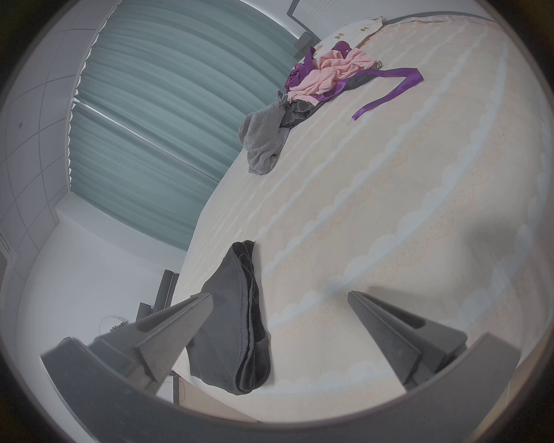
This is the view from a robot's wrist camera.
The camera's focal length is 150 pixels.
The depth of the spot at pixel [172, 113] is 110 cm.
The range from the camera to the spot at pixel [273, 232] is 24 cm.
Of the spot at pixel [411, 253] and the spot at pixel [253, 86], the shallower in depth is the spot at pixel [411, 253].
From the lens, the spot at pixel [359, 132] is about 18 cm away.
Between the spot at pixel [182, 152] and the spot at pixel [373, 162], the object deeper in the scene is the spot at pixel [182, 152].
From the spot at pixel [359, 132] to the spot at pixel [172, 113] it is 177 cm.
The actual distance between the spot at pixel [253, 86] and the spot at pixel [411, 253] is close to 167 cm.
Straight-line distance, the spot at pixel [182, 152] to the spot at pixel [373, 162]: 184 cm.
